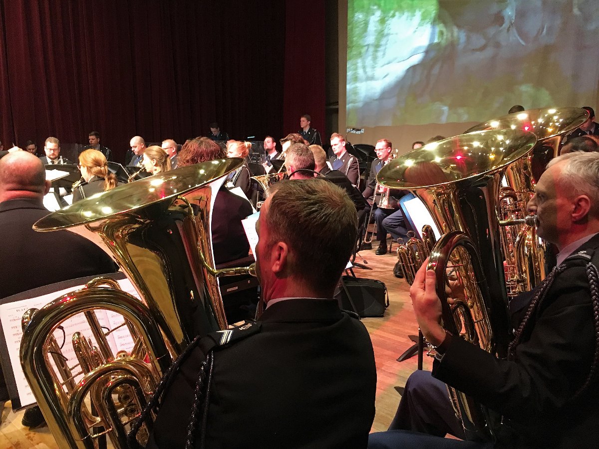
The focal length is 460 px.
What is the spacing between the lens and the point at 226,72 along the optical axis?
11.2 m

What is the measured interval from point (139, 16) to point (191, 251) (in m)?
9.79

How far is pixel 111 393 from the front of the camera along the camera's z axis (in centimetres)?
120

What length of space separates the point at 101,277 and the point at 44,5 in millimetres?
8955

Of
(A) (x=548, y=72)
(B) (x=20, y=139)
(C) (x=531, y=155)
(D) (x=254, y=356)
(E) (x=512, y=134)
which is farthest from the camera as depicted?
(B) (x=20, y=139)

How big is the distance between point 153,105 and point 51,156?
3836 mm

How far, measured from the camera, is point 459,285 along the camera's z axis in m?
1.59

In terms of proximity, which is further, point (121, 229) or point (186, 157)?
point (186, 157)

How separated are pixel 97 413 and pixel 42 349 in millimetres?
307

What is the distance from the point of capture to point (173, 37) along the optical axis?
33.2 feet

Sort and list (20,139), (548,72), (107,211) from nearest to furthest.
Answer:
1. (107,211)
2. (548,72)
3. (20,139)

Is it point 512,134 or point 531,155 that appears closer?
point 512,134

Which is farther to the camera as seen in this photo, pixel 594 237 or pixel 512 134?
pixel 512 134

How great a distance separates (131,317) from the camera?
1.14 m

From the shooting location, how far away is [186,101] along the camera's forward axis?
34.4 ft

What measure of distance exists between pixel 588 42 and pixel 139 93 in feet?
26.7

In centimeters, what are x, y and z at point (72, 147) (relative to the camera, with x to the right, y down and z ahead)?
(-432, -146, 866)

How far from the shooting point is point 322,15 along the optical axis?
10992 millimetres

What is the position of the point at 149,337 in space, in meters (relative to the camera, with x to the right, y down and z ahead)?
(-0.38, 0.29, 1.16)

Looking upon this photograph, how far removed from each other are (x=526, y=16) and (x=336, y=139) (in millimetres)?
3600

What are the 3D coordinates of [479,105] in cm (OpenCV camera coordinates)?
(299, -199, 759)

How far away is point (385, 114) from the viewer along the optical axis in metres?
9.24

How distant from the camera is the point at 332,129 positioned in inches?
455
